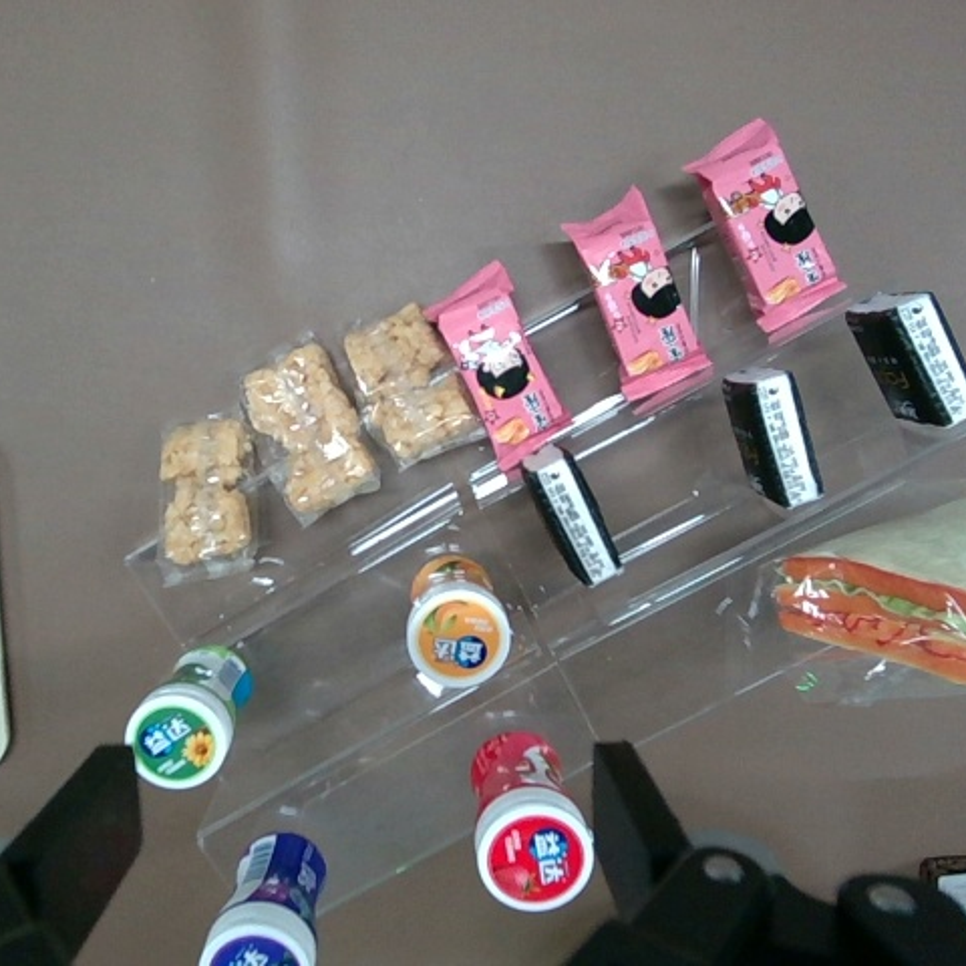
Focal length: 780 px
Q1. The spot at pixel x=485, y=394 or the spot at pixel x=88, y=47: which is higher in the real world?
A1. The spot at pixel x=485, y=394

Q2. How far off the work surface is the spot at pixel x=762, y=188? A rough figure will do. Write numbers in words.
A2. Sixty-one millimetres

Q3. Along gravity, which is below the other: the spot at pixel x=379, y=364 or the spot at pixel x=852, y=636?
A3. The spot at pixel x=379, y=364

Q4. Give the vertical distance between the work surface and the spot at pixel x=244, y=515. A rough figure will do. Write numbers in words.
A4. Fifty-one millimetres

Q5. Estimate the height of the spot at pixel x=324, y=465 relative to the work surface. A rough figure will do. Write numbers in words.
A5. Forty-six millimetres

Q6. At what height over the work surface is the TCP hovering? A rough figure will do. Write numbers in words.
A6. Four hundred nineteen millimetres

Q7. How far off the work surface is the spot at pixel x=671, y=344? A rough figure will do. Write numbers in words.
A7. Sixty-three millimetres

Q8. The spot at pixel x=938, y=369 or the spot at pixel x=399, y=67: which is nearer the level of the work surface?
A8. The spot at pixel x=399, y=67

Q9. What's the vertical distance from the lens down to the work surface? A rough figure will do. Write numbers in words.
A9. Five hundred sixty-six millimetres

